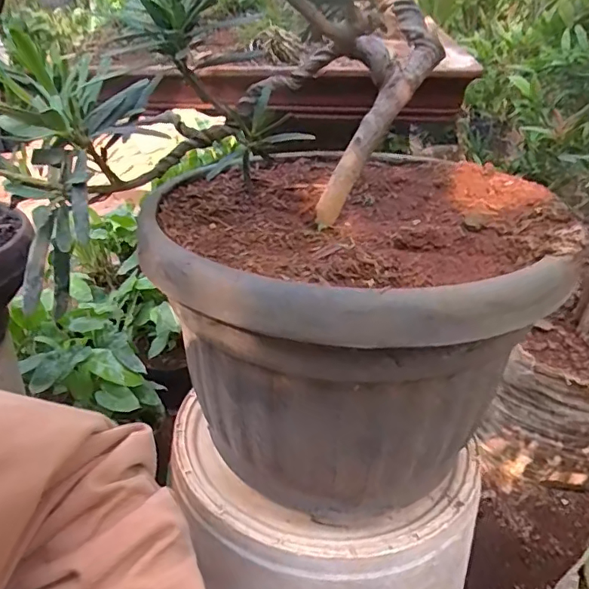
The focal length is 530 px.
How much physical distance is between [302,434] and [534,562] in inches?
26.80

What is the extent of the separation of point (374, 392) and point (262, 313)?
0.081 metres

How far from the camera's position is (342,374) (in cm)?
26.3

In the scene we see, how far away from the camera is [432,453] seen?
1.052ft

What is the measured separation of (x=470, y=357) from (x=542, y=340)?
711mm

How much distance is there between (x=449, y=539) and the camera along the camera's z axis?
0.371 metres

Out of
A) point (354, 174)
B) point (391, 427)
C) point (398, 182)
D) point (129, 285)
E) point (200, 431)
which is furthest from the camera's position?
point (129, 285)

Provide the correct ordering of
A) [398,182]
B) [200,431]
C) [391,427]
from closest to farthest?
[391,427] → [398,182] → [200,431]

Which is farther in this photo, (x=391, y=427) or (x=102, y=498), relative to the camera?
(x=391, y=427)

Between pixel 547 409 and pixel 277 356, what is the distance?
72.6 cm

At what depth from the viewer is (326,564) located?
0.339m

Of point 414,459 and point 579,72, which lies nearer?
point 414,459

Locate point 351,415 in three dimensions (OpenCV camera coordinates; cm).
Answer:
(2.9, 6.3, 28.1)

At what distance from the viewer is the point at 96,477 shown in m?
0.255

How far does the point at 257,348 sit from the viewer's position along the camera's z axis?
0.261 m

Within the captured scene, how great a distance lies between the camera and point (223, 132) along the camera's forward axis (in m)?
0.322

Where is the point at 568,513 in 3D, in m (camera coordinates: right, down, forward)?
(0.429, 0.346, 0.874)

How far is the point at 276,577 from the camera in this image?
0.349 meters

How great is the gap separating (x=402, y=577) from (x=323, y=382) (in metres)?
0.175

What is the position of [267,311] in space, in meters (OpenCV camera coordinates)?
(-0.012, 0.008, 0.229)

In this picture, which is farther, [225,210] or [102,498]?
[225,210]

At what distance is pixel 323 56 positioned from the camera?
1.067 feet

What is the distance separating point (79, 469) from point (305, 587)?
0.181 m
